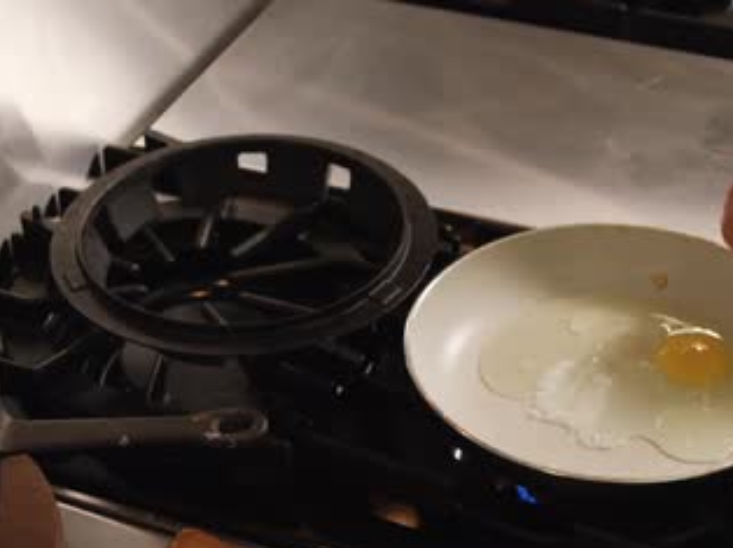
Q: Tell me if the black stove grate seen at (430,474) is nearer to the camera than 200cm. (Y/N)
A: Y
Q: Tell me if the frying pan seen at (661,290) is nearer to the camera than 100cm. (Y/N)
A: N
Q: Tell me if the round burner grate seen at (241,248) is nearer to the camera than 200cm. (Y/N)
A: Y
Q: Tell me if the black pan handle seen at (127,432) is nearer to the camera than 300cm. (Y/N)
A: Y
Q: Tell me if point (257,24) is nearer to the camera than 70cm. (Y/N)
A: N
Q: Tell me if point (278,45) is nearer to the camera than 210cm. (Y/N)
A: Y
